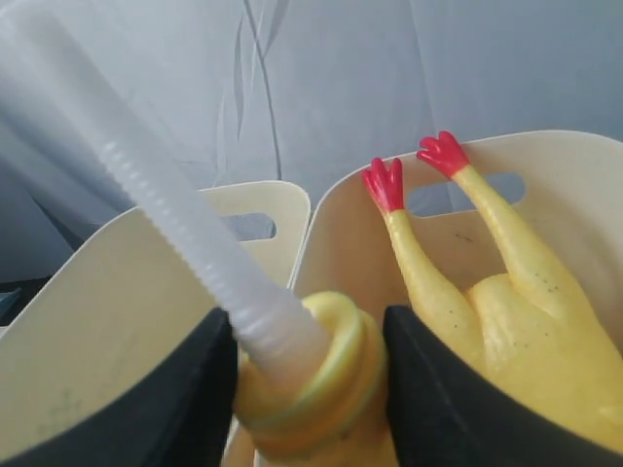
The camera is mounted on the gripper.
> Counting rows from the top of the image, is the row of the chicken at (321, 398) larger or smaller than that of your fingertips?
larger
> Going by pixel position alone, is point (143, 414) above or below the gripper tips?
below
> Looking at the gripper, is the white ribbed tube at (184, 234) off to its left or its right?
left
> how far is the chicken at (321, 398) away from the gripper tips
about 3 centimetres
